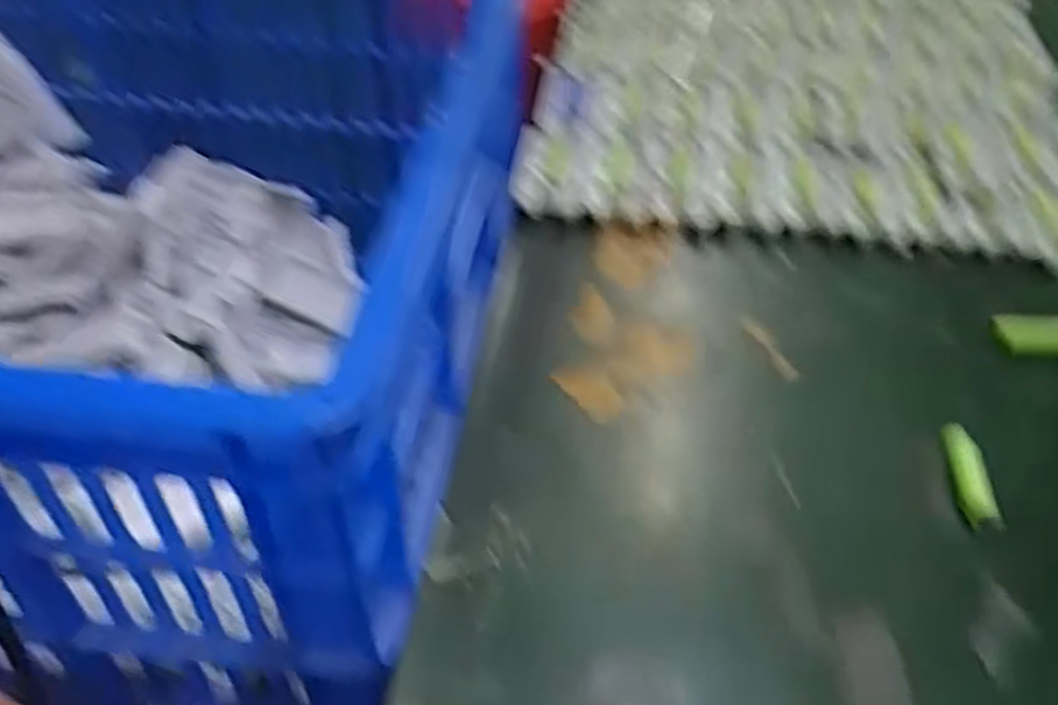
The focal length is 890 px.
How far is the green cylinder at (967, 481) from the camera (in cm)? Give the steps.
Edge pixels: (951, 422), (982, 526)
Physical span ≈ 5.5 cm
Span in pixels = √((982 - 951)² + (526 - 422)²) = 109 px
Depth = focal length × physical span / span in pixels = 890 × 5.5 / 109 = 44.9 cm
